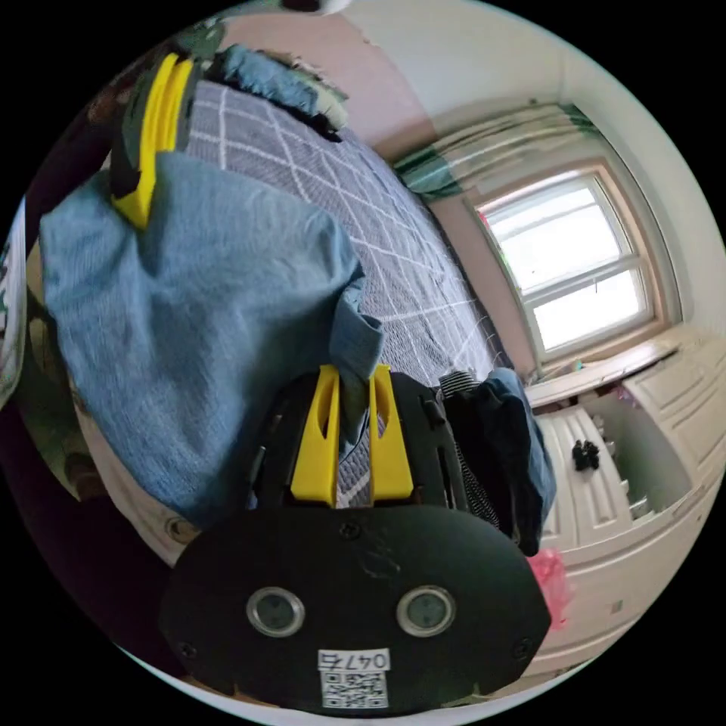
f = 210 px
Of the point at 472,364 and the point at 426,181, the one nearer the lens is the point at 472,364.
The camera is separated from the point at 436,211 by 1.63 metres.
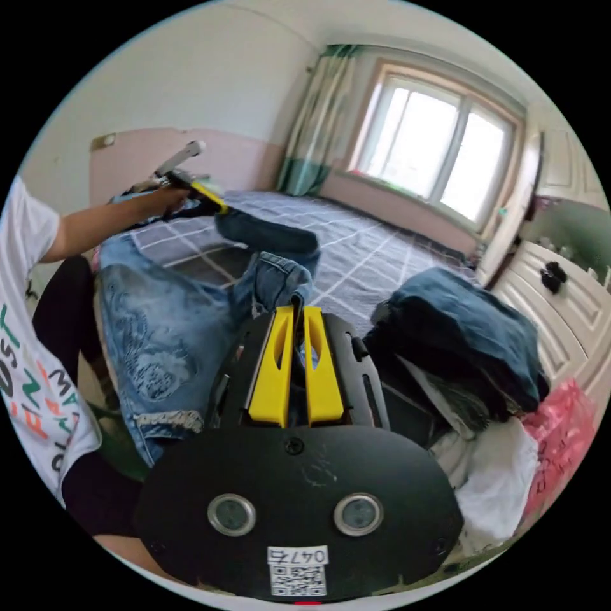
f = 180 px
Of the point at 209,379 and the point at 257,191, the one nearer the lens is the point at 209,379.
The camera is separated from the point at 294,198 by 1.65 metres.
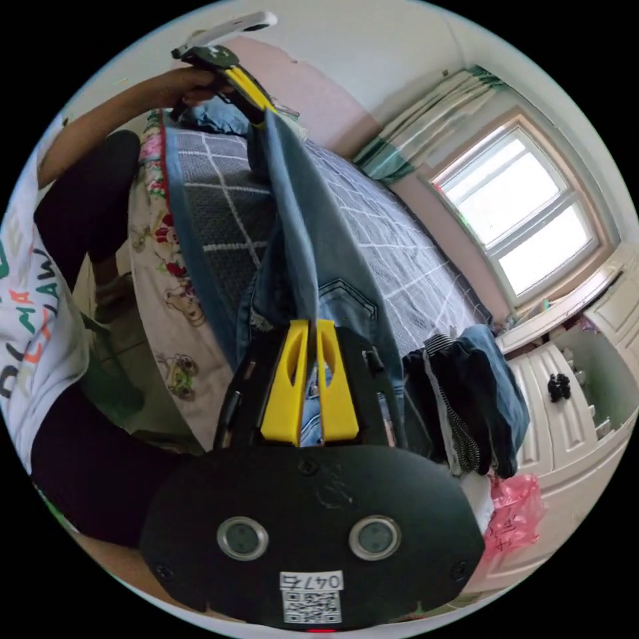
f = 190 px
Of the point at 277,407 and the point at 198,182, the one nearer the lens is the point at 277,407.
The camera is separated from the point at 206,357 by 0.20 metres.
